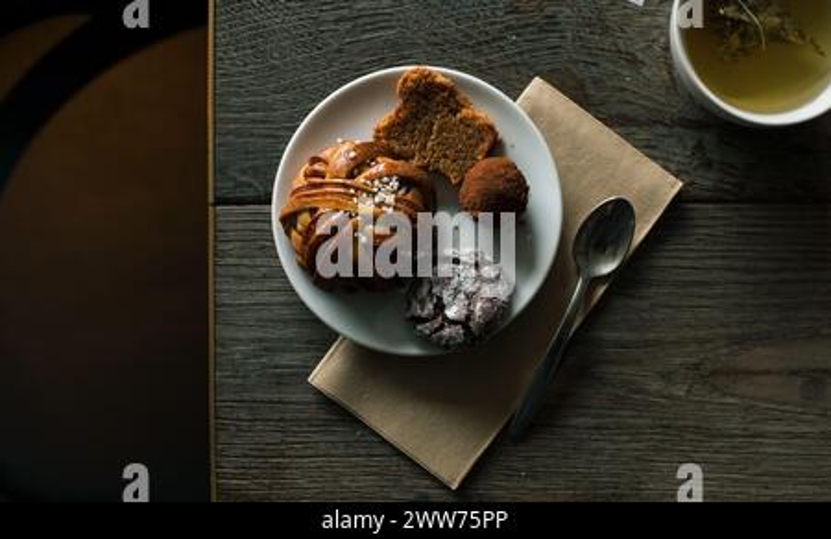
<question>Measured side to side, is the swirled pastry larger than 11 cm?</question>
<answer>No.</answer>
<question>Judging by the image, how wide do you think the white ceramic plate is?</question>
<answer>15.6 cm.</answer>
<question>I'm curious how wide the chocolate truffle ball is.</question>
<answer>3.5 cm.</answer>
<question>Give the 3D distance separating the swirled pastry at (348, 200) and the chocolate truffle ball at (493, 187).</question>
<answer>7.7 cm.</answer>
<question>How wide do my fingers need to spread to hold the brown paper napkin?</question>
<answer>11.6 cm.</answer>
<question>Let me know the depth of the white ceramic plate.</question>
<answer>77.0 cm.</answer>
